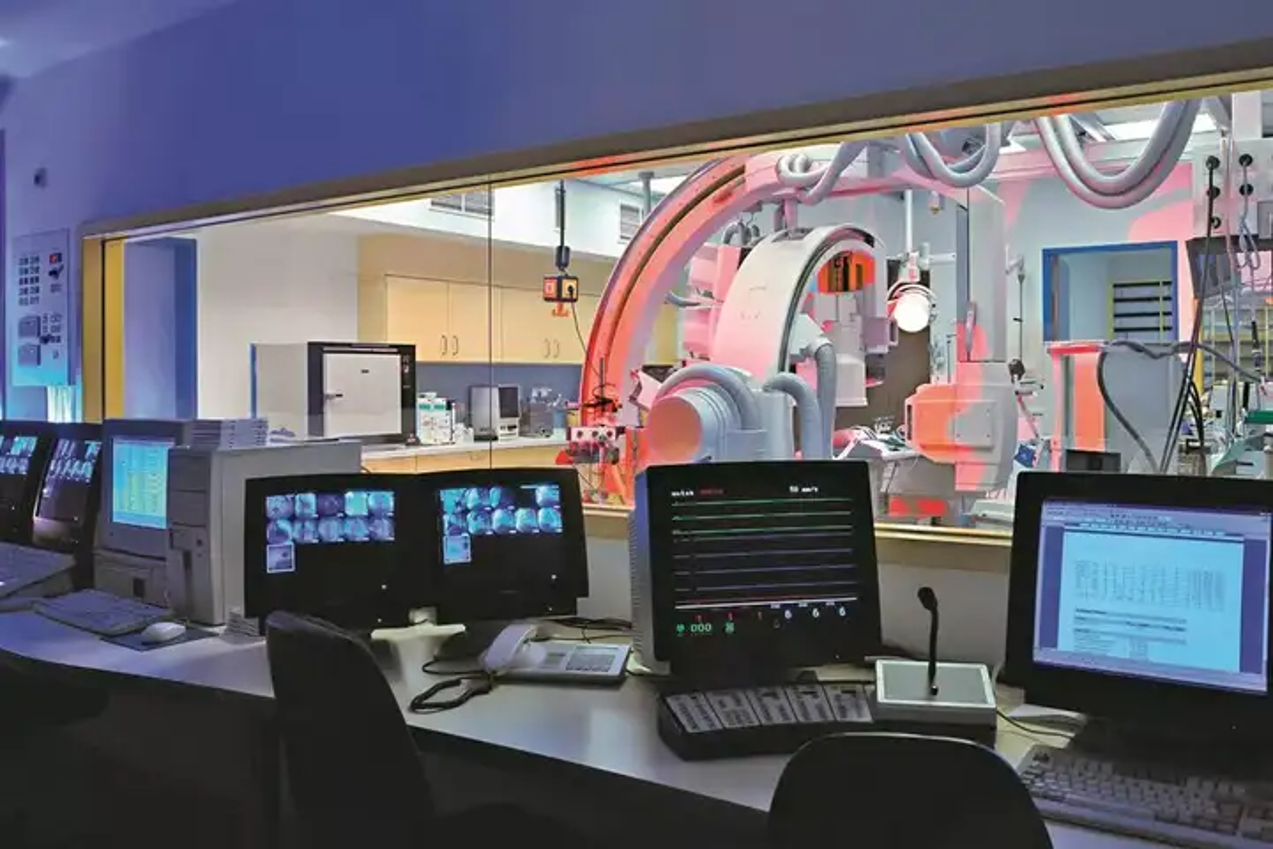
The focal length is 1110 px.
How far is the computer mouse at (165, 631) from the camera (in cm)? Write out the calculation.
Edges: (139, 636), (186, 629)
True size across the line of sight ≈ 10.7 cm
Size in pixels = √((186 - 139)² + (636 - 629)²) = 48 px
Depth = focal length × true size / size in pixels = 1110 × 10.7 / 48 = 247.4 cm
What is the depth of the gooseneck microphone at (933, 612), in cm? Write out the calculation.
Edges: (925, 586), (937, 694)
True size across the line of sight ≈ 19.1 cm
Size in pixels = √((937 - 925)² + (694 - 586)²) = 109 px
Depth = focal length × true size / size in pixels = 1110 × 19.1 / 109 = 194.5 cm
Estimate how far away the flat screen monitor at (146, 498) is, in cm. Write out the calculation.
Edges: (146, 419), (138, 556)
True size across the line of sight ≈ 35.9 cm
Size in pixels = √((146 - 138)² + (556 - 419)²) = 137 px
Depth = focal length × true size / size in pixels = 1110 × 35.9 / 137 = 290.9 cm
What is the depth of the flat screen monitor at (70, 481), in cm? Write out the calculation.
Edges: (78, 423), (59, 551)
True size across the line of sight ≈ 36.2 cm
Size in pixels = √((78 - 59)² + (551 - 423)²) = 129 px
Depth = focal length × true size / size in pixels = 1110 × 36.2 / 129 = 311.5 cm
